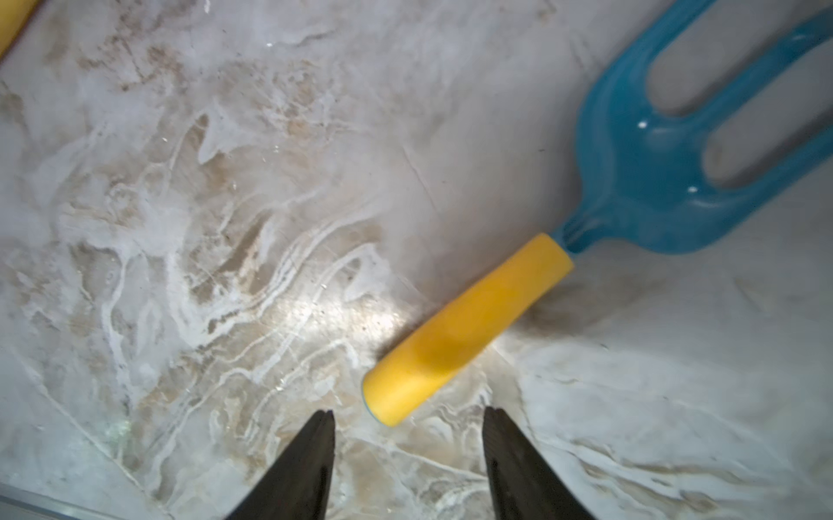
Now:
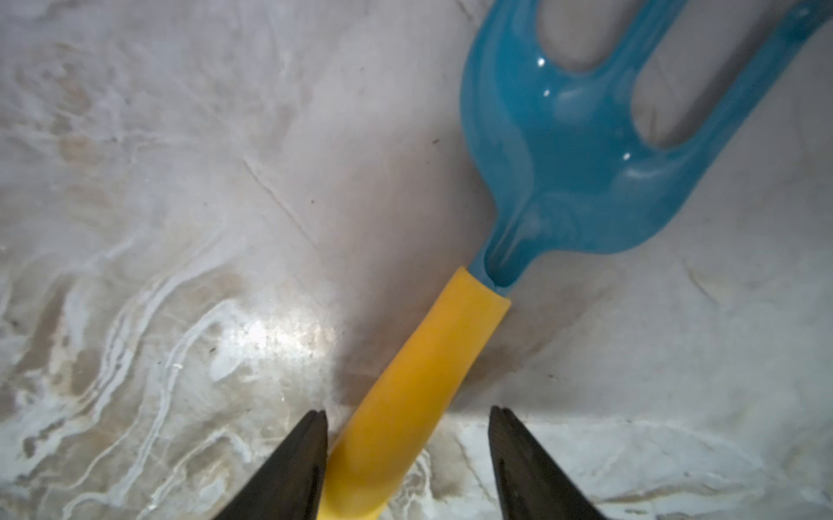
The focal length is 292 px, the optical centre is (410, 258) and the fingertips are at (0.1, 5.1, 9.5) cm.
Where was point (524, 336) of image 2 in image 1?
[586, 308]
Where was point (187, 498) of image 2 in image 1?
[305, 387]
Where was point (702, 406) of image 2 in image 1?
[734, 399]
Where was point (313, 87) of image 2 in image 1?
[461, 104]
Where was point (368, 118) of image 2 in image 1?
[495, 128]
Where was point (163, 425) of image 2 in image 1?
[302, 328]
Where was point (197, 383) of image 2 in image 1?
[333, 301]
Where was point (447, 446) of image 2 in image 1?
[508, 388]
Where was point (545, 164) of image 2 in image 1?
[625, 177]
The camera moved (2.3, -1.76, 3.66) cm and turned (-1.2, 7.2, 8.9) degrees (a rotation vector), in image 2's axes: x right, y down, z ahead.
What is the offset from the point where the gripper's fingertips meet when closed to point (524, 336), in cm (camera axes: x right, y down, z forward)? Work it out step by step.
In image 1: (586, 308)
Lens distortion: small
Without the rotation = (586, 308) rotated by (1.2, -7.2, -8.9) degrees = (544, 276)
Shift in y = 276 - 336 = -60 px
Pixels from centre = 276 - 258 = 18 px
Depth = (focal length × move down - pixels from centre × move ahead) / shift = (292 × (-1.76) - 18 × 3.66) / (-60) = (-513.92 - 65.88) / (-60) = -579.8 / (-60) = 9.7 cm
Right of the camera ≈ 3.8 cm
Down from the camera ≈ 2.4 cm
From the fingertips = (right, down, depth) - fingertips = (3.8, 2.4, 9.7) - (0.1, 5.1, 9.5) = (3.7, -2.7, 0.2) cm
If I closed now, would that point be between the fingertips? no
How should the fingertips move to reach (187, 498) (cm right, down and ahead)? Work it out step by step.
In image 1: (305, 387)
Lens distortion: small
Without the rotation = (305, 387) rotated by (1.2, -7.2, -8.9) degrees = (285, 404)
Shift in x = 285 - 187 = 98 px
Pixels from centre = 285 - 410 = -125 px
Depth = (focal length × move right - pixels from centre × move ahead) / shift = (292 × 2.3 - (-125) × 3.66) / 98 = (671.6 - (-457.5)) / 98 = 1129.1 / 98 = 11.5 cm
Right of the camera ≈ -8.8 cm
Down from the camera ≈ 8.8 cm
From the fingertips = (right, down, depth) - fingertips = (-8.8, 8.8, 11.5) - (0.1, 5.1, 9.5) = (-8.9, 3.7, 2.0) cm
If I closed now, would that point be between the fingertips? no
